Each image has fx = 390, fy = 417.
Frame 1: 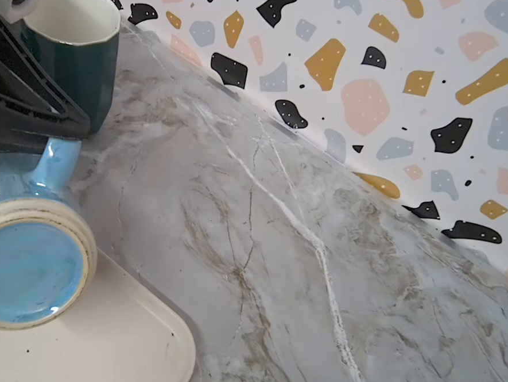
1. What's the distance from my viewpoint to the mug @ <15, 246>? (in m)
0.180
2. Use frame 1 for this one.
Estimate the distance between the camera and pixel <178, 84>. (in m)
0.490
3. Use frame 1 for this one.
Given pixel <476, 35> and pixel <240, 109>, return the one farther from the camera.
pixel <240, 109>
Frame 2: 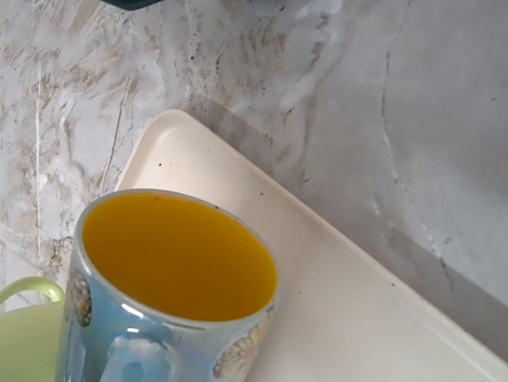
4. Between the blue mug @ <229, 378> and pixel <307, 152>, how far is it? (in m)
0.118
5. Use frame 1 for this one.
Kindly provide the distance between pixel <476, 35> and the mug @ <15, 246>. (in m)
0.428
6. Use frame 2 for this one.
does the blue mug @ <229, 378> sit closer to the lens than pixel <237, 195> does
Yep.
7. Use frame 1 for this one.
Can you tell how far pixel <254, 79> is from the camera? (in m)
0.534
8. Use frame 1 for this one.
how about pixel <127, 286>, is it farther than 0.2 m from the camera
Yep.
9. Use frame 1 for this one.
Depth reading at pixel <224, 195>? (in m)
0.409
